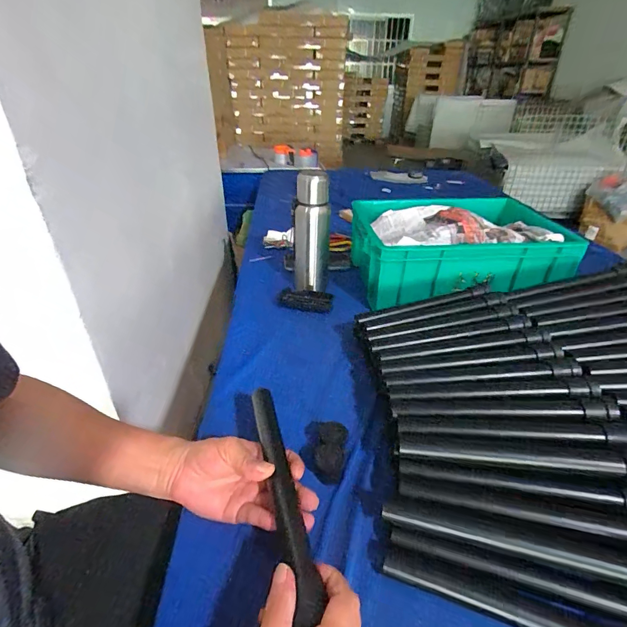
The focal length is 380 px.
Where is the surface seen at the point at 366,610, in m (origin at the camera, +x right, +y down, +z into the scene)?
(0.047, 0.261, 0.330)

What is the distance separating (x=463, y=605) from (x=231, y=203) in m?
1.596

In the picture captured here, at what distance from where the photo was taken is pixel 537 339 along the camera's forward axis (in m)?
0.533

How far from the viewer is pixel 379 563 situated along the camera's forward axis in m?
0.355

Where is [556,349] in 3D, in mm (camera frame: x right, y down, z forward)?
(332, 50, 514)

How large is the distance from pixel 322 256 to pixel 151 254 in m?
0.673

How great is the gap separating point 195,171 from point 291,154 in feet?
1.694

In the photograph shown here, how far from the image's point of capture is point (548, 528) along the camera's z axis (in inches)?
13.69

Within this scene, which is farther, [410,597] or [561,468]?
[561,468]

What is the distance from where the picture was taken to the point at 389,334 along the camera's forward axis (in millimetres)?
581

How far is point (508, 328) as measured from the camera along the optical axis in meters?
0.565

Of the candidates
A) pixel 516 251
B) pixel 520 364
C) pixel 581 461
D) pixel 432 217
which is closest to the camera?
pixel 581 461

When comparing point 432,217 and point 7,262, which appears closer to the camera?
point 7,262

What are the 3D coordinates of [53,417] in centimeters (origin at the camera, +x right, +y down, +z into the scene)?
(-26.9, 10.7, 38.9)

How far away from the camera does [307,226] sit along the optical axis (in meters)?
0.751

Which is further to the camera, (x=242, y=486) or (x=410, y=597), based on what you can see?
(x=242, y=486)

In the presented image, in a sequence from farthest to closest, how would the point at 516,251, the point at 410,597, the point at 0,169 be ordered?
the point at 516,251, the point at 0,169, the point at 410,597

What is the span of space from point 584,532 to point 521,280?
1.621 ft

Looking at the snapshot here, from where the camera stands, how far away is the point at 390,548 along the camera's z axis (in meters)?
0.362

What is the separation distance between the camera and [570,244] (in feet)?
2.251

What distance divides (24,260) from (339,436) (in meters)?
0.574

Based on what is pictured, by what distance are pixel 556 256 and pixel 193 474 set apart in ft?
2.339

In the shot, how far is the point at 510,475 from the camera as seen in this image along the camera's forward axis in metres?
0.392
